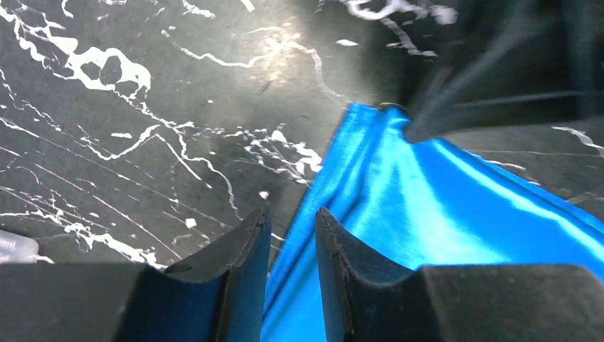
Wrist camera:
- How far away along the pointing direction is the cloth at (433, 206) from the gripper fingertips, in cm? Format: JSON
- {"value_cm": 2.8}
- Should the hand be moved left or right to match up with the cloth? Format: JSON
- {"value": "right"}
